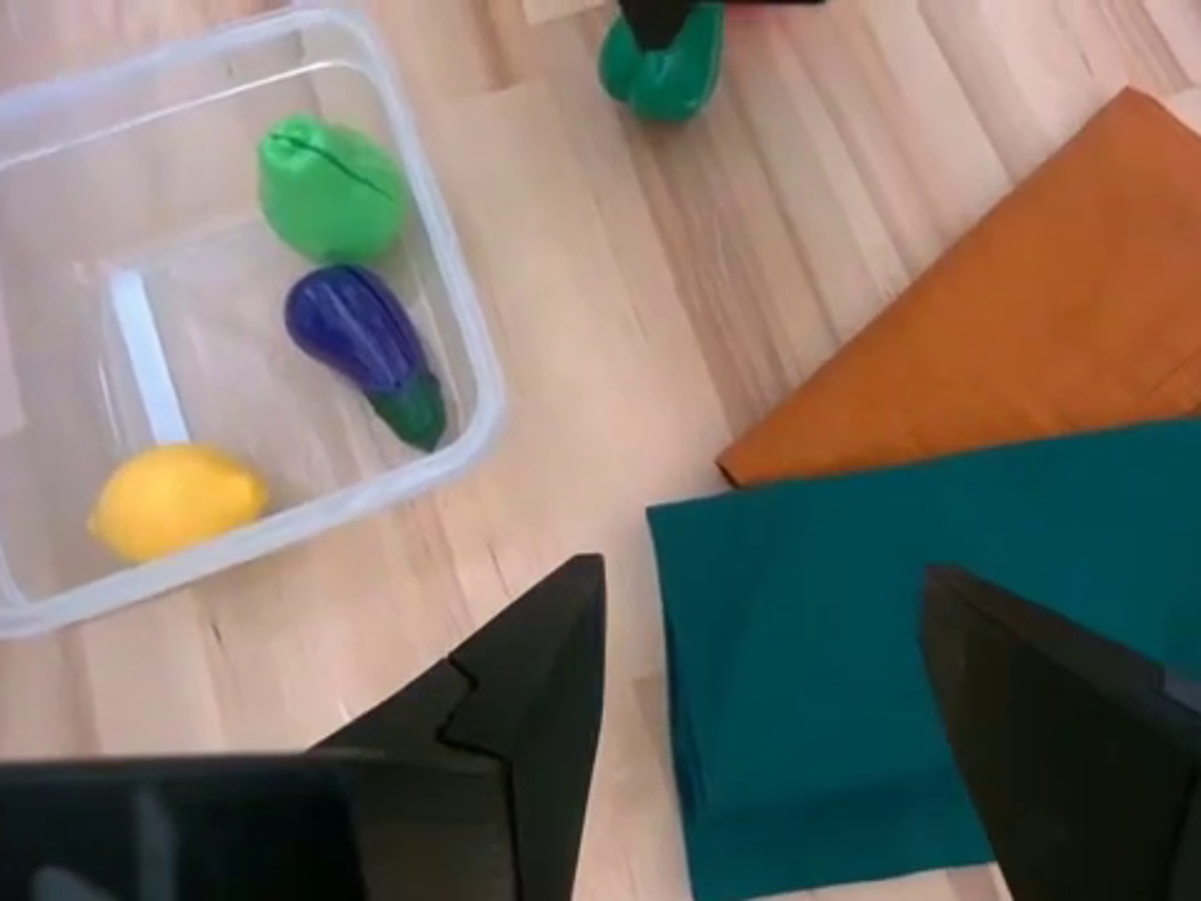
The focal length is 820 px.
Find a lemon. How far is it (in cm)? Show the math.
Position in the image: (181, 496)
Endpoints: (89, 527), (248, 469)
Span in the image = √((248 − 89)² + (527 − 469)²) = 169 px
Real span ≈ 5.1 cm
Distance from the camera = focal length × real span / span in the image = 820 × 5.1 / 169 = 24.7 cm
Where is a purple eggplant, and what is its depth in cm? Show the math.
Position in the image: (349, 324)
Endpoints: (302, 280), (444, 407)
Span in the image = √((444 − 302)² + (407 − 280)²) = 191 px
Real span ≈ 6.4 cm
Distance from the camera = focal length × real span / span in the image = 820 × 6.4 / 191 = 27.5 cm
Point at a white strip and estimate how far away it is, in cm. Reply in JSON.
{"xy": [131, 311], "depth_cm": 31.2}
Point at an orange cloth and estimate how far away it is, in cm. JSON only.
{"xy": [1127, 301], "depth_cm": 30.8}
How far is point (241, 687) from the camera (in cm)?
28.3
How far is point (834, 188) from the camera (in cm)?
32.9
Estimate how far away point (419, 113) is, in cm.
33.5
